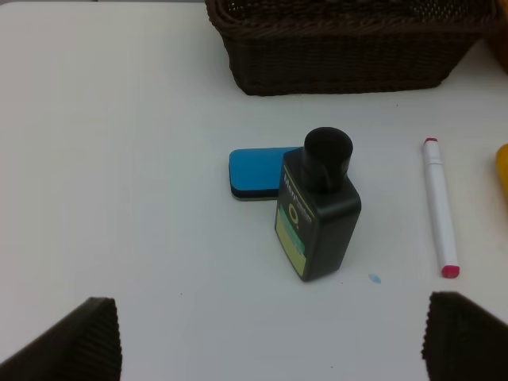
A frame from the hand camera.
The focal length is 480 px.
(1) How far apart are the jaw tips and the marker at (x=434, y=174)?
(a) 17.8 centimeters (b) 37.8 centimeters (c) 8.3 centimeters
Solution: b
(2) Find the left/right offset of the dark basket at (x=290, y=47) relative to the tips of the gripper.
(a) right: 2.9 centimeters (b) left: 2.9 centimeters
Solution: a
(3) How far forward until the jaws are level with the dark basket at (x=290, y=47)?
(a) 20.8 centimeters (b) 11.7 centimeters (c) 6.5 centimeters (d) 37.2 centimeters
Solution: d
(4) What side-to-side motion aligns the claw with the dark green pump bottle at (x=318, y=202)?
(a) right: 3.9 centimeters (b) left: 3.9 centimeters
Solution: a
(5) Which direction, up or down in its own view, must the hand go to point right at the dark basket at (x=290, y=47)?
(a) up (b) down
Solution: a
